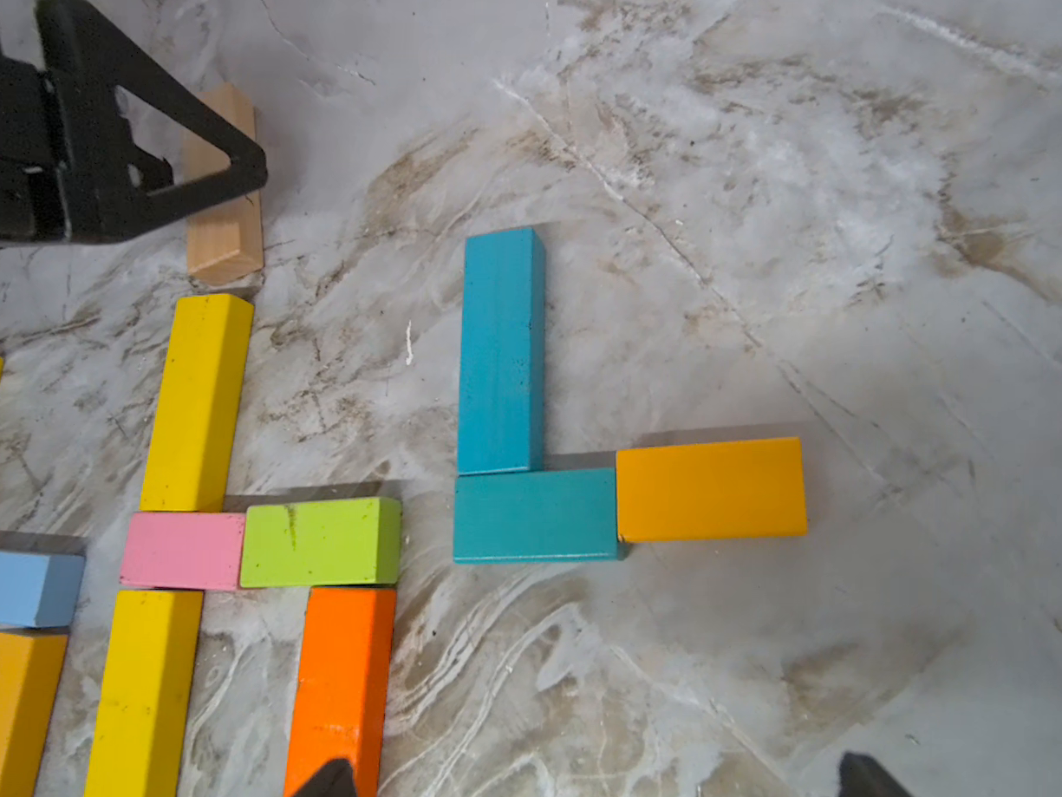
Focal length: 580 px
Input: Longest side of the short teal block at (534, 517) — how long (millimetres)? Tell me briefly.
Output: 59 mm.
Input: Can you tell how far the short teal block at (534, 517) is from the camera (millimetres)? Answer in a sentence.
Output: It's roughly 202 mm from the lens.
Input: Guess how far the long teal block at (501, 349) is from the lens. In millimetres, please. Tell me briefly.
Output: 217 mm or so.
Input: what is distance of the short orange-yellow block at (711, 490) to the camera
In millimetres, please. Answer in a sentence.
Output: That's 189 mm.
